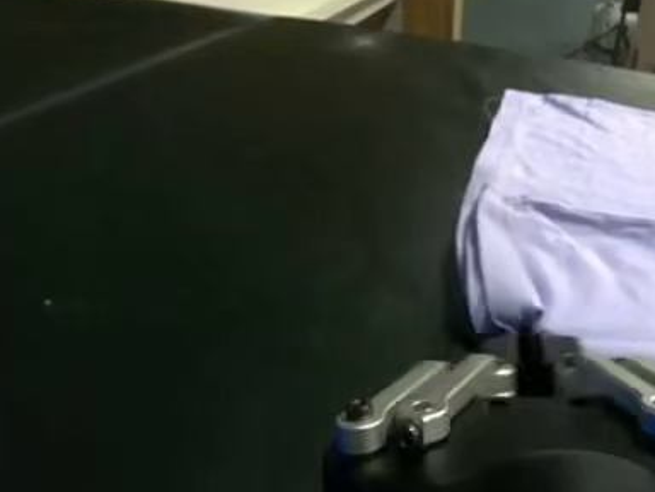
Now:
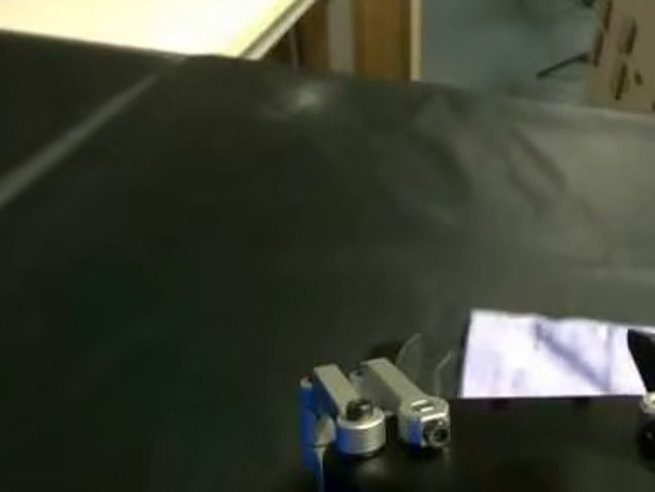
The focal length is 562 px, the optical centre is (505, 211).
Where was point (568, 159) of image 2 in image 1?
[567, 88]
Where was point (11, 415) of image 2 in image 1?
[146, 159]
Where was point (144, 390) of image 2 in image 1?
[234, 159]
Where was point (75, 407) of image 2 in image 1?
[187, 161]
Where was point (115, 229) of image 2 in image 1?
[215, 90]
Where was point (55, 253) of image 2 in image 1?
[174, 97]
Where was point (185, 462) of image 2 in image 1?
[260, 190]
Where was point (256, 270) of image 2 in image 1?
[316, 118]
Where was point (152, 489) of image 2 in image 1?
[238, 198]
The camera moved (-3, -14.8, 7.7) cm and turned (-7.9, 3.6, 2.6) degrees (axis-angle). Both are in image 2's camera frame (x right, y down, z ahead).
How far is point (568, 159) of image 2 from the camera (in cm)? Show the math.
Match in image 1: (567, 88)
Lens distortion: small
With the camera's turn undone = (567, 88) rotated by (7.9, -3.6, -2.6) degrees = (526, 3)
Disparity in y = 3 - 159 = -156 px
Pixels from centre = 3 - 211 = -208 px
Depth = (focal length * move down - pixels from centre * move ahead) / disparity = (562 * (-14.8) - (-208) * 7.7) / (-156) = (-8317.6 - (-1601.6)) / (-156) = -6716 / (-156) = 43.1 cm
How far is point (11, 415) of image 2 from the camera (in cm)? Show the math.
Match in image 1: (146, 159)
Lens distortion: small
With the camera's turn undone = (146, 159) rotated by (7.9, -3.6, -2.6) degrees = (82, 94)
Disparity in y = 94 - 415 = -321 px
Pixels from centre = 94 - 211 = -117 px
Depth = (focal length * move down - pixels from centre * move ahead) / disparity = (562 * (-14.8) - (-117) * 7.7) / (-321) = (-8317.6 - (-900.9)) / (-321) = -7416.7 / (-321) = 23.1 cm
